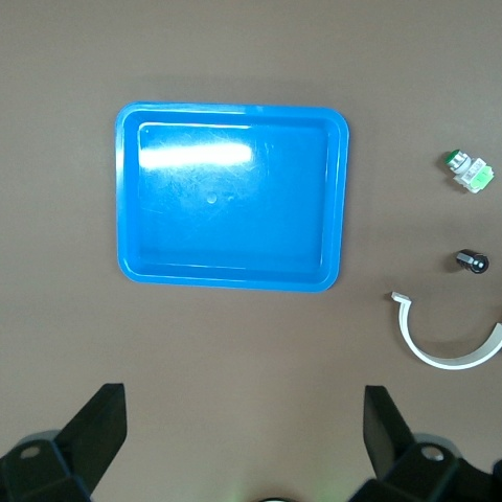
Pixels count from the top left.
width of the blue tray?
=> 13.2 inches.
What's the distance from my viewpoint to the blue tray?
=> 24.2 inches.
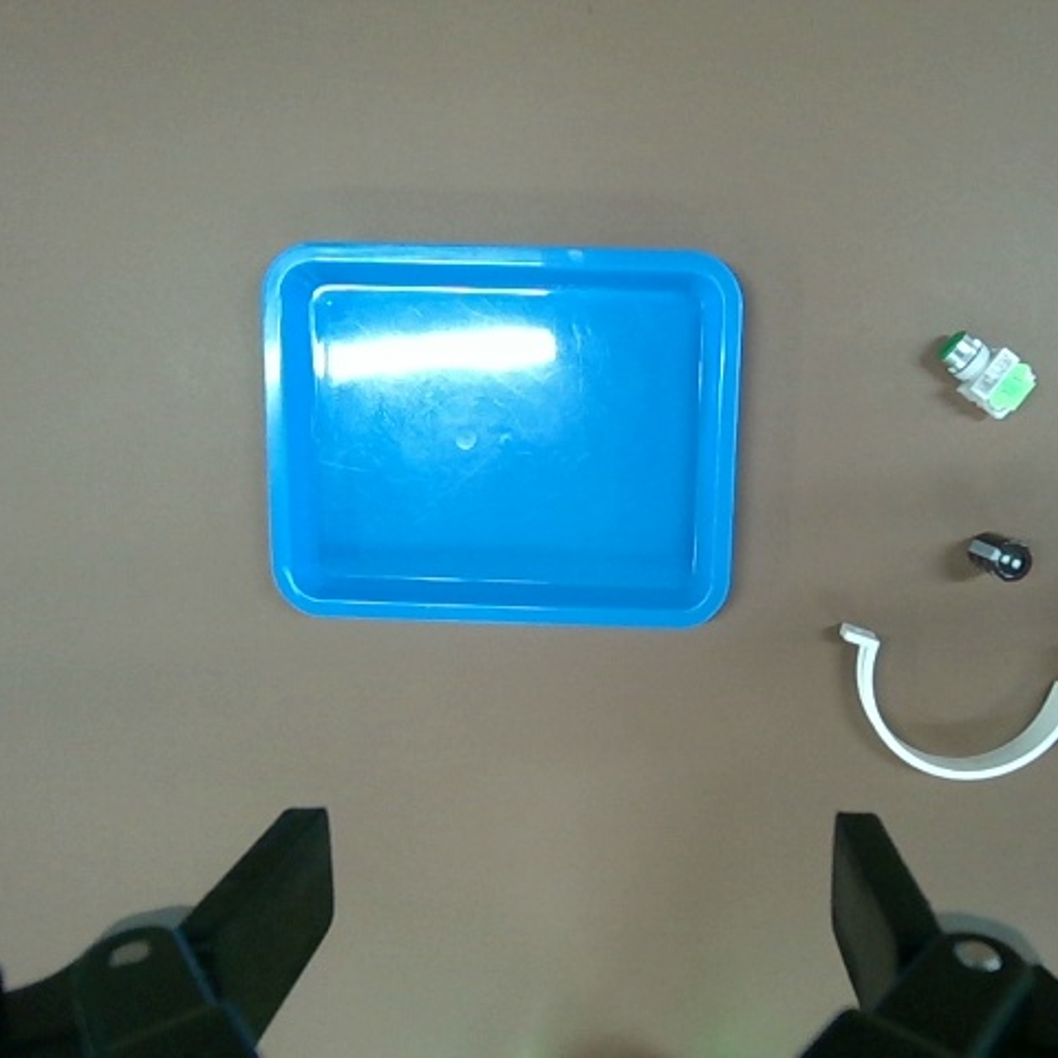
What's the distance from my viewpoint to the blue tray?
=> 24.7 inches.
